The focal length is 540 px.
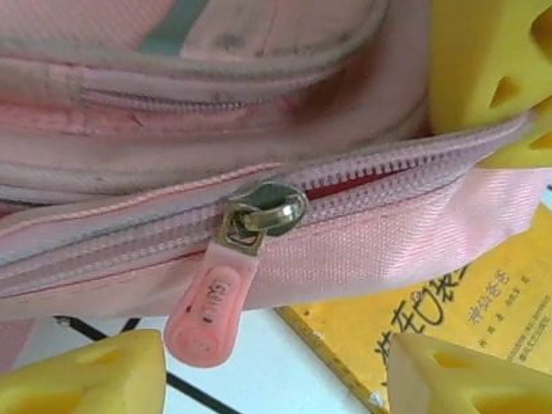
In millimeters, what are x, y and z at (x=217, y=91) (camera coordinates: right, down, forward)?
(-14, -28, 126)

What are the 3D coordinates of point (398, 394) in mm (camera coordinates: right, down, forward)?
(20, 31, 92)

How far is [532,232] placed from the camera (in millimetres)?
268

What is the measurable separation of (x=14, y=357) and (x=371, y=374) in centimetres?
12.9

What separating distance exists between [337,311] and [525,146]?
0.13m

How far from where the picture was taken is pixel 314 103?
13.8 cm

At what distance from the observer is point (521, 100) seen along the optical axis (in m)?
0.10

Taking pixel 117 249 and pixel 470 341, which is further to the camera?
pixel 470 341

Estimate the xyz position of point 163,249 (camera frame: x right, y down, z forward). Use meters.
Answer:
(-0.022, 0.008, 0.104)

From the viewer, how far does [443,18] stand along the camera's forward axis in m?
0.11

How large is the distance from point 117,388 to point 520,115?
84 millimetres

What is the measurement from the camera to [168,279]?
0.358ft

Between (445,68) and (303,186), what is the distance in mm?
41

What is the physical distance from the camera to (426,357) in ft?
0.27

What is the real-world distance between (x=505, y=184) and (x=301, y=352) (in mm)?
120

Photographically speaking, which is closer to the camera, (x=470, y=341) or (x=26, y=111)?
(x=26, y=111)

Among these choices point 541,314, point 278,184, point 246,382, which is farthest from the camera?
point 541,314

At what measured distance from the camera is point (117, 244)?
0.10m

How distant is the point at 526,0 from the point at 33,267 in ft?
0.34

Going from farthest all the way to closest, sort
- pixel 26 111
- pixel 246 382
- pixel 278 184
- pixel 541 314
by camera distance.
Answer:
pixel 541 314
pixel 246 382
pixel 26 111
pixel 278 184

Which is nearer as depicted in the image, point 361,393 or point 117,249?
point 117,249

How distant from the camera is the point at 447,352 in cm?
8.5

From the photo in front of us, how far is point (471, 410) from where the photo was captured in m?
0.07
